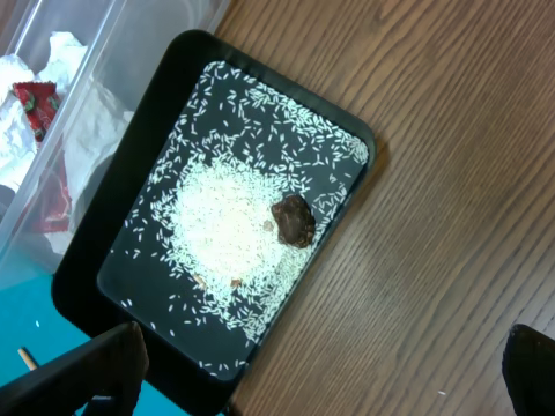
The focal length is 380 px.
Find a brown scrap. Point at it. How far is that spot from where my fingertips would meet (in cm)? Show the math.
Where the fingertips would meet: at (322, 344), depth ≈ 9.5 cm
Brown scrap: at (294, 220), depth ≈ 30.3 cm
Ahead = object depth - fingertip depth = 30.3 - 9.5 = 20.8 cm
Right of the fingertips ≈ -2.3 cm
Down from the fingertips ≈ -2.4 cm
Straight-line distance = √(ahead² + right² + down²) = √(20.8² + (-2.3)² + (-2.4)²) = 21.1 cm
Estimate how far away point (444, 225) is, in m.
0.298
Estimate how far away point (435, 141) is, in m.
0.297
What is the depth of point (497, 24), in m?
0.285
